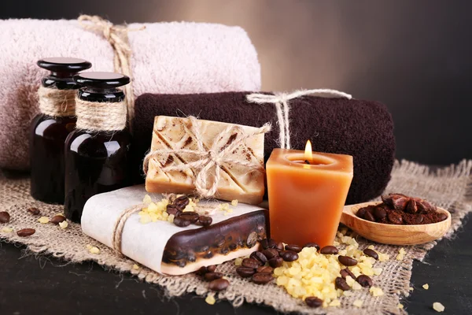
the dark glass bottle located at x=96, y=146 width (millimeters): 44
the orange candle located at x=307, y=194 aperture needed (millimeters): 53
max-extent winner the dark glass bottle located at x=96, y=146 vs the rolled brown towel located at x=304, y=125: rolled brown towel
the soap wrapped in paper located at x=172, y=237 z-depth (millimeters): 579
estimated depth of the rolled brown towel located at x=304, y=125 (millimeters): 686
